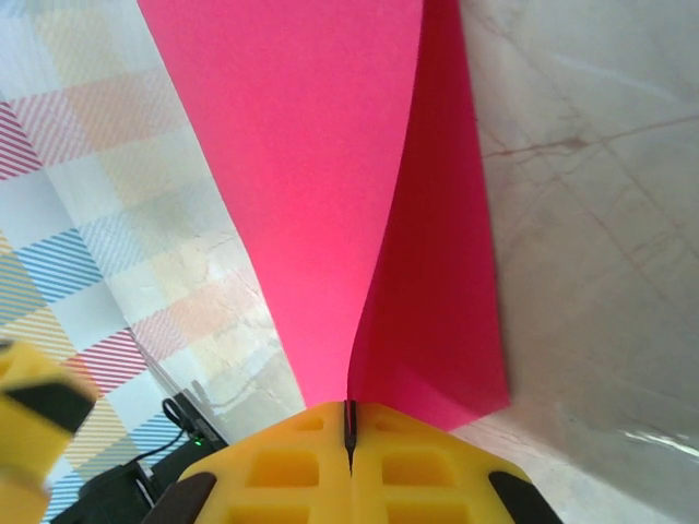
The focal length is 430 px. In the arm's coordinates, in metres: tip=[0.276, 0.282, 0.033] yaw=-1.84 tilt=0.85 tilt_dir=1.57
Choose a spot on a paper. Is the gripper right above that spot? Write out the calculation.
Paper: at (297, 92)
Spot straight below the gripper: (388, 393)
Offset right in the picture ≈ -0.036 m
Offset up in the picture ≈ 0.059 m
Picture right, in the arm's axes = (cos(yaw), sin(yaw)) = (cos(-1.84), sin(-1.84)) = (-0.266, -0.964)
Picture up, in the arm's axes = (-sin(yaw), cos(yaw)) = (0.964, -0.266)
Move = offset right · picture right + offset up · picture up = -0.036 · (-0.266, -0.964) + 0.059 · (0.964, -0.266) = (0.066, 0.019) m
Target = tip + move = (0.276, 0.282) + (0.066, 0.019) = (0.342, 0.301) m
Distance to move = √(0.066² + 0.019²) = 0.069 m
Lined up (within 0.02 m)? 0.069 ≥ 0.02, so no
